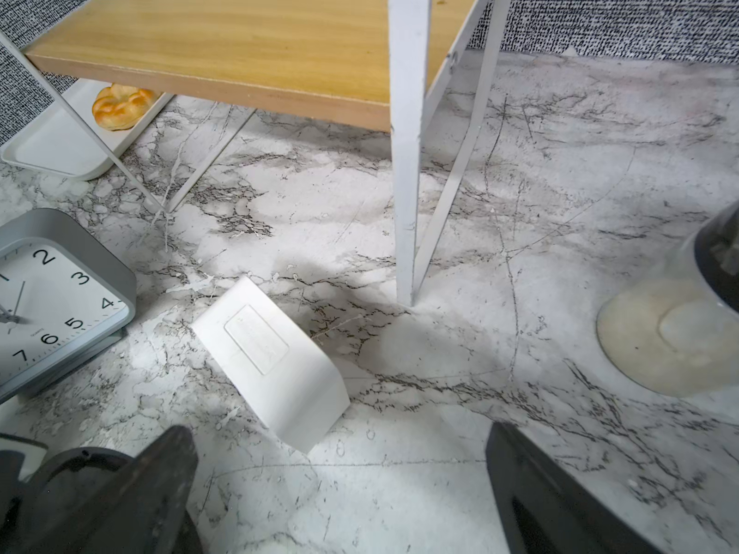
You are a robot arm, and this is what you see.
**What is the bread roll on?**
A white tray

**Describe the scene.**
A gripper is held over a white marble-patterned surface, with a folded white paper-like item lying ahead of it. A grey clock and a white tray holding a bread roll are on the left, and a wooden shelf with a white metal frame stands at the top. A clear container with pale contents and a dark band is at the right edge.

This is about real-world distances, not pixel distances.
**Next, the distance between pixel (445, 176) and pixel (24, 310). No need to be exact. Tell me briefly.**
The estimated distance from pixel (24, 310) to pixel (445, 176) is 359 millimeters.

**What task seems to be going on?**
Perhaps reaching for the folded white item

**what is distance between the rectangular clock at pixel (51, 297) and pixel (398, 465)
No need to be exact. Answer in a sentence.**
Taking depth into account, the rectangular clock at pixel (51, 297) and pixel (398, 465) are 268 millimeters apart.

